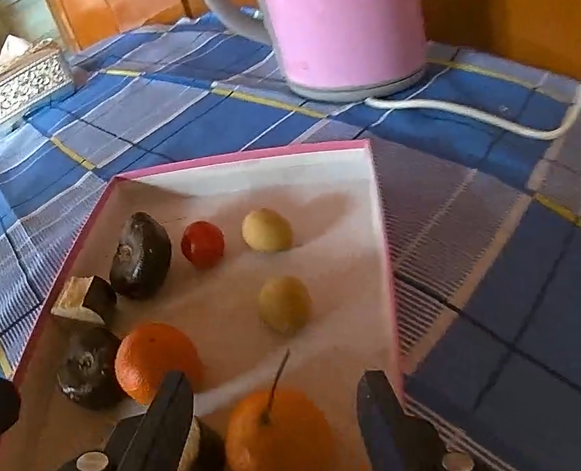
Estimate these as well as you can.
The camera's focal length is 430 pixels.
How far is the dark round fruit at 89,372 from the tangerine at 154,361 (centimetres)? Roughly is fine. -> around 4 centimetres
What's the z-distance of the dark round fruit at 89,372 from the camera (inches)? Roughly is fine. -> around 7 inches
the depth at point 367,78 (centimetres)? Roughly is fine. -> around 35 centimetres
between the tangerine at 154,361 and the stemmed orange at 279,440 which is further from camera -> the tangerine
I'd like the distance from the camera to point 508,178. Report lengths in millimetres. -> around 261 millimetres
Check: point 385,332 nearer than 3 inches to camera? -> no
